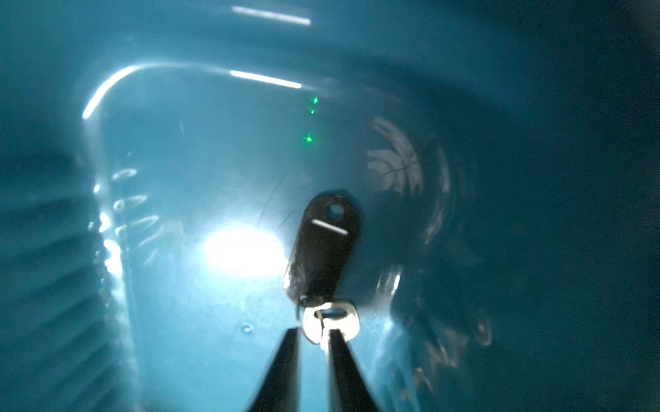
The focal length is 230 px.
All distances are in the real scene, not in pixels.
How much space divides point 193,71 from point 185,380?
5.97 inches

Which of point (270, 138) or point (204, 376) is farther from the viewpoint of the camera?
point (204, 376)

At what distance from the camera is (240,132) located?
7.9cm

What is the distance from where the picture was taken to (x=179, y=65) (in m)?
0.07

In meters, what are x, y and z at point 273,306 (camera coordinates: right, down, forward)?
(-0.022, 0.044, 0.110)

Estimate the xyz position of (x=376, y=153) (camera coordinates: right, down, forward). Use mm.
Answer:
(19, -17, 80)

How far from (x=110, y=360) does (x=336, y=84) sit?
0.16 meters

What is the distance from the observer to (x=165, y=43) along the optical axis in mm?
69

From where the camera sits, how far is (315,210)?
90mm

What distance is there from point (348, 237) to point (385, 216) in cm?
1.7

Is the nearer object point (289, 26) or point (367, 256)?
point (289, 26)

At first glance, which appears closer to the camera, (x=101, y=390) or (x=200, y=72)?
(x=200, y=72)

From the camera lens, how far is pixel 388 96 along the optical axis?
0.07m

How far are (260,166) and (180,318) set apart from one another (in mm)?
90

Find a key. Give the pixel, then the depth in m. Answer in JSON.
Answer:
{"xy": [330, 321], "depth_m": 0.103}

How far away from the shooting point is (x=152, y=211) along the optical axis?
0.308ft

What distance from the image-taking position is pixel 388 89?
7.2cm

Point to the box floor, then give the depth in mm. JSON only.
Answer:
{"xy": [186, 149], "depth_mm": 82}

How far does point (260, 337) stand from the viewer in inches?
4.61
